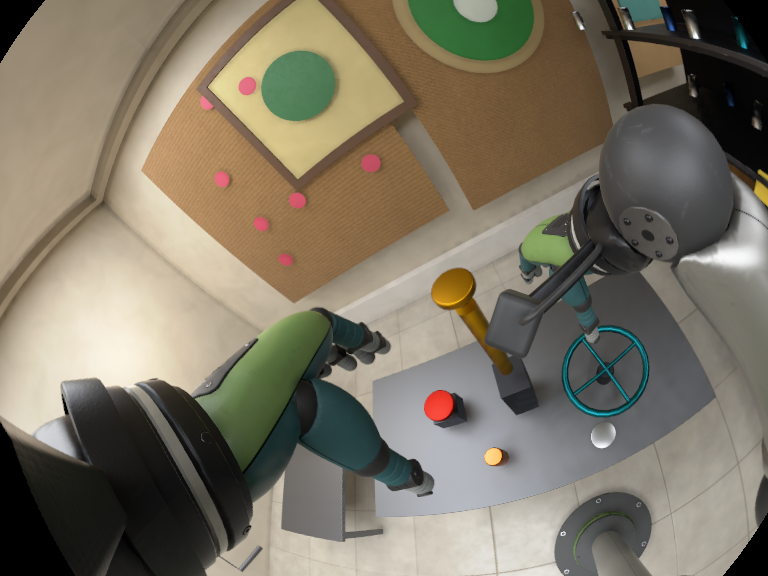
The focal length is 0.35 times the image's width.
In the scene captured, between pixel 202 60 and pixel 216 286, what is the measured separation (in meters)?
2.151

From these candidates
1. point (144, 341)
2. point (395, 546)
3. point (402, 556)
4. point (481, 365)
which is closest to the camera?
point (481, 365)

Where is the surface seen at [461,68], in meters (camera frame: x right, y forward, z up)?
(0.441, 1.122, 1.250)

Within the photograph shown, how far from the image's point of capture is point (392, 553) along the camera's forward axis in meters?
1.144

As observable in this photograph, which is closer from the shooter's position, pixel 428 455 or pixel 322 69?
pixel 428 455

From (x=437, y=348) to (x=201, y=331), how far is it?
2.285m

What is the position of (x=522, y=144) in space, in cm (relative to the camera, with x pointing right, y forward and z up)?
(92.2, 144.2, 95.5)

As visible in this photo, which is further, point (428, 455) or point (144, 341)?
point (144, 341)

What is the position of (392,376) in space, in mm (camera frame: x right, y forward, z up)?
(36, 1107, -380)

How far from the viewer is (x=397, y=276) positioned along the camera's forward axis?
2.466 meters

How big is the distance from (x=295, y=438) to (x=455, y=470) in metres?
0.870

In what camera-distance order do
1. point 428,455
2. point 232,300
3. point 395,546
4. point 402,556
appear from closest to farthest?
point 428,455
point 402,556
point 395,546
point 232,300

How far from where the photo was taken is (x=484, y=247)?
211.3 centimetres

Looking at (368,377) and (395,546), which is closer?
(395,546)

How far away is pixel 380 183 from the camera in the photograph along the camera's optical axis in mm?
1658

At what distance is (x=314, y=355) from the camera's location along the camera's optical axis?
0.107 metres

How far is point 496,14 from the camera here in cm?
84.0

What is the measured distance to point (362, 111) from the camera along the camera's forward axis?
51.75 inches

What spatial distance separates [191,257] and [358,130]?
2.026m

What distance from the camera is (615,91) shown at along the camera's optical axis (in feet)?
3.747

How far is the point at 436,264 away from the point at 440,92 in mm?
1362

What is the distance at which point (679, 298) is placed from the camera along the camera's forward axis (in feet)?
3.181

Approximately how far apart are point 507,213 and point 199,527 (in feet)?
7.723
